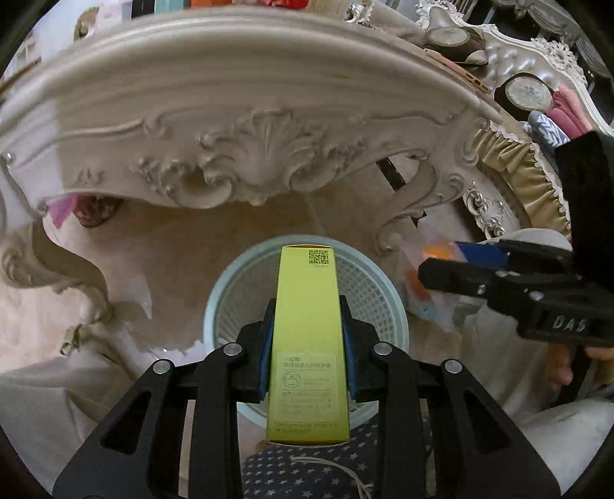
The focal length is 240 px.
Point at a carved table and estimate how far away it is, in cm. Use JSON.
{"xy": [245, 127], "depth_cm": 17.6}
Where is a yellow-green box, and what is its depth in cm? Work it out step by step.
Pixel: (307, 341)
Endpoints: (271, 345), (344, 345)
Apparent size = 344 - 271 = 73 px
Actual size ~ 2.7 cm
Depth = focal length * actual size / apparent size = 240 * 2.7 / 73 = 8.9 cm
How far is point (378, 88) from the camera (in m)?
0.179
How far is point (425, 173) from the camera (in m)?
0.389
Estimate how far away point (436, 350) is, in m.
0.521
